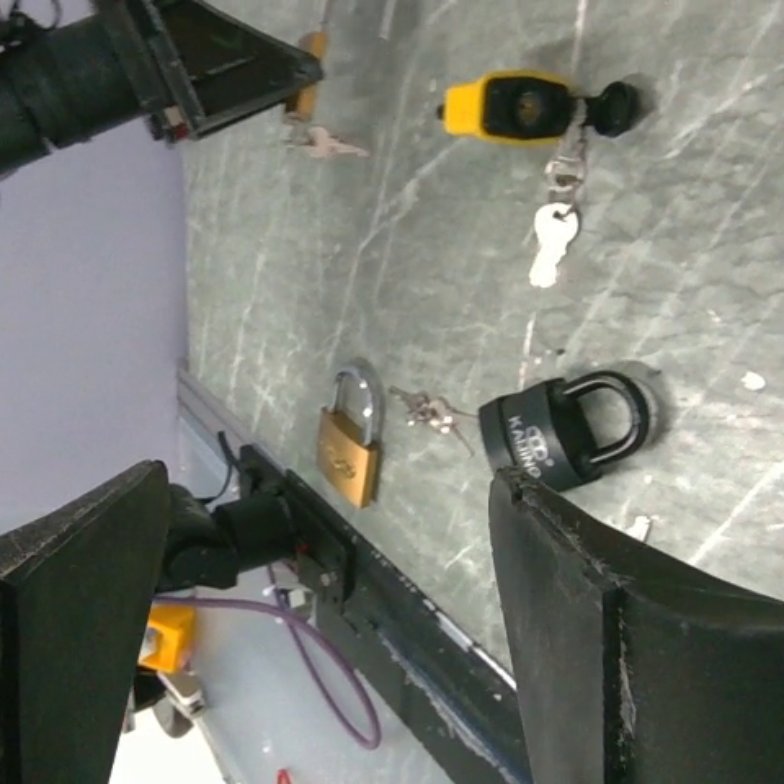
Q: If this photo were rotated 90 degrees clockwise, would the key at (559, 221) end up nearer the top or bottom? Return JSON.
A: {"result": "bottom"}
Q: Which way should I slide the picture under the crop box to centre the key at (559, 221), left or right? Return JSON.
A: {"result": "left"}
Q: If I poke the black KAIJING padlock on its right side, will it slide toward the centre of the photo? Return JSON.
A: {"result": "yes"}
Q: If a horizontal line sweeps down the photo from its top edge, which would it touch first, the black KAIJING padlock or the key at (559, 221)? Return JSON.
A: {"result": "the key"}
